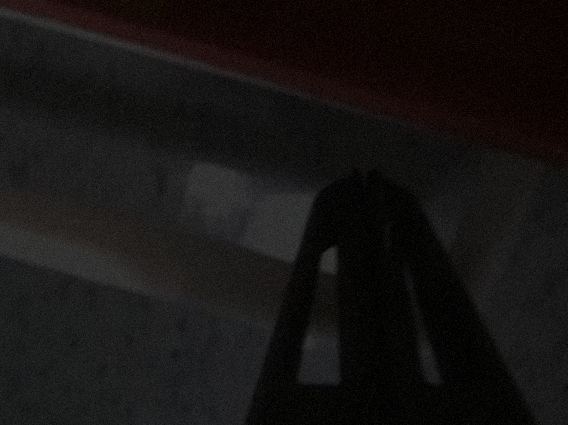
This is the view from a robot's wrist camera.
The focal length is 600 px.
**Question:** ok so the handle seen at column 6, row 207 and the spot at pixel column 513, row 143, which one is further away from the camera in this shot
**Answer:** handle seen at column 6, row 207

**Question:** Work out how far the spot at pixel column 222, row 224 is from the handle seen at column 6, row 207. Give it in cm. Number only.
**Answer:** 5.2

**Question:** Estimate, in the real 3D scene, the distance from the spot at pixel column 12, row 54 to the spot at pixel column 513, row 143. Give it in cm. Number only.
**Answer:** 12.0

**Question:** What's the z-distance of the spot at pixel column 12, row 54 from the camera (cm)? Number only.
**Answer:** 14.8

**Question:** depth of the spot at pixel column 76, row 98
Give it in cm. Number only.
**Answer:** 15.0

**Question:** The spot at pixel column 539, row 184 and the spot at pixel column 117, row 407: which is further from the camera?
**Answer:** spot at pixel column 117, row 407

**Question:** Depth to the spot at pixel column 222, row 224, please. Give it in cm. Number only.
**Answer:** 15.8

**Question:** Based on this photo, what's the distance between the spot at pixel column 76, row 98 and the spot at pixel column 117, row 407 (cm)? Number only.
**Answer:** 9.5

